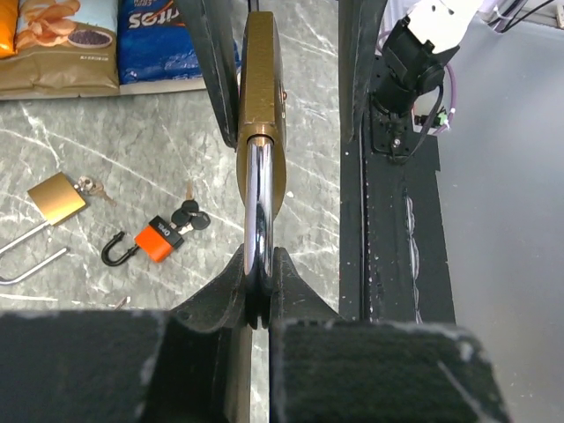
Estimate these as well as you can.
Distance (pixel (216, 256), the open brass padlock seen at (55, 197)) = 0.207 m
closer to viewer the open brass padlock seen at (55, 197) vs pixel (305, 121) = The open brass padlock seen at (55, 197)
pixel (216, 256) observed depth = 0.435 m
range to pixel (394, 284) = 0.456 m
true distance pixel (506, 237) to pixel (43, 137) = 0.672 m
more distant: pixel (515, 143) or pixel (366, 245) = Pixel (515, 143)
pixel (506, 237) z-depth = 0.511 m
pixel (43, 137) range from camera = 0.458 m
